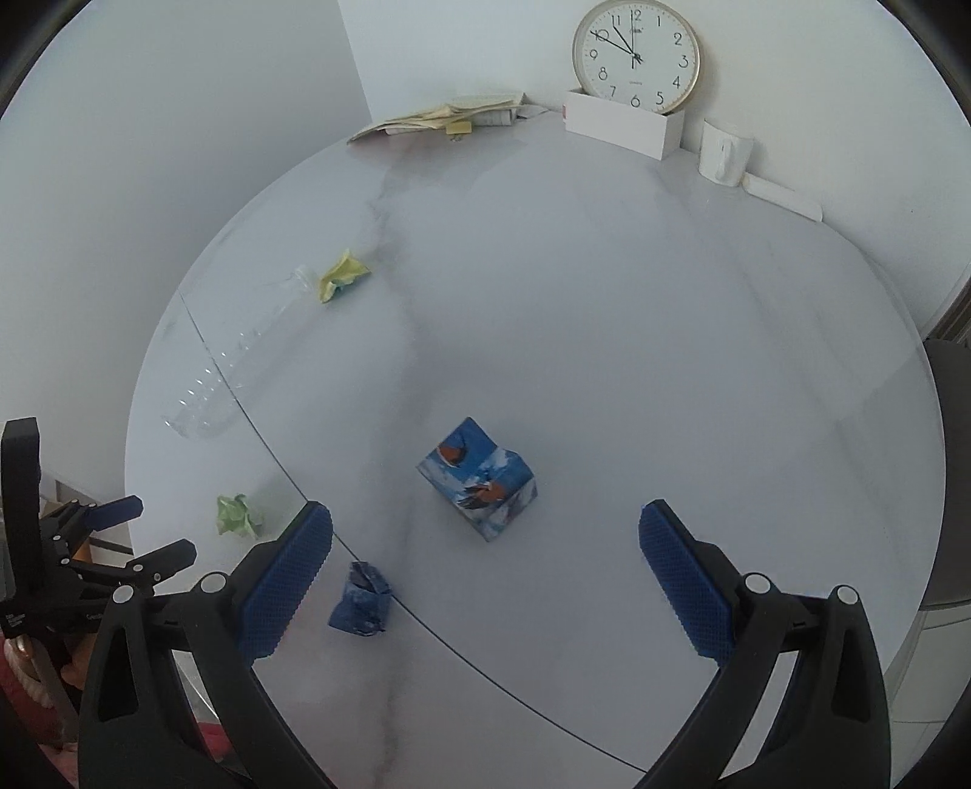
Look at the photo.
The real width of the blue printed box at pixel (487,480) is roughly 4.7 centimetres.
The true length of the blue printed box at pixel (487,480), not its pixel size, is 6.8 centimetres.
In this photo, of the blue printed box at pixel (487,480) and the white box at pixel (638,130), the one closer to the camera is the blue printed box.
